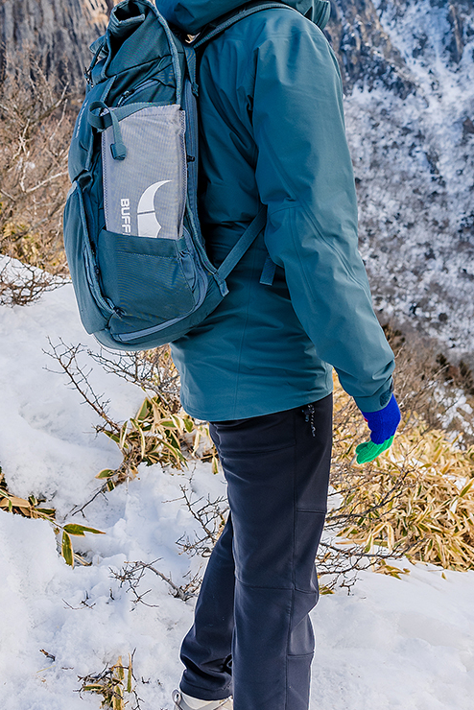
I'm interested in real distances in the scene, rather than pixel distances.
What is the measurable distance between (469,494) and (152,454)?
2369 millimetres

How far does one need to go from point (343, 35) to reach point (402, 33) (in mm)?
7269

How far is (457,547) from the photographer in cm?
398

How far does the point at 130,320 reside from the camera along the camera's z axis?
128 cm

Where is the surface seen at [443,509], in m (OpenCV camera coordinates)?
(1.23, 0.88, 4.18)

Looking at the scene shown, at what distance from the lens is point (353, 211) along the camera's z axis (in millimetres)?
1194

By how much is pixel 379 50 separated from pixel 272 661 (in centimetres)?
6767

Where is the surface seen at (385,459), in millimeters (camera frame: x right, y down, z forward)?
(951, 627, 4414)

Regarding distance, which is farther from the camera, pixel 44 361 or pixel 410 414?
pixel 410 414

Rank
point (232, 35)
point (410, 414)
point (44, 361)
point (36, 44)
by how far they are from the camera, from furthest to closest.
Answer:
1. point (36, 44)
2. point (410, 414)
3. point (44, 361)
4. point (232, 35)

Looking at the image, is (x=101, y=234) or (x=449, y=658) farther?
(x=449, y=658)

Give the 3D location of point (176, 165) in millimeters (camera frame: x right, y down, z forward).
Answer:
(-119, -372, 1179)

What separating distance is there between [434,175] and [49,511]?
51.2m

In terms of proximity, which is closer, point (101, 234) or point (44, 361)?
point (101, 234)

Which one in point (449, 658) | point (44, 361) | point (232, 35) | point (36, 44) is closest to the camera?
point (232, 35)

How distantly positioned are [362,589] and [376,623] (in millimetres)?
215

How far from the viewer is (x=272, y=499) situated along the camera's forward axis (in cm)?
138

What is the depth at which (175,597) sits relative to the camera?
98.4 inches

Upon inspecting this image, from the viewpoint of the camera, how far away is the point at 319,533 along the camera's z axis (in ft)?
4.78

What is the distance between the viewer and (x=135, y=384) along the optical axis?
3.55m

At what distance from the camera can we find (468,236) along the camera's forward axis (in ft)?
140

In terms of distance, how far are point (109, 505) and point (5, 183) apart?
324cm

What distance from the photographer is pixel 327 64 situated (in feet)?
3.76
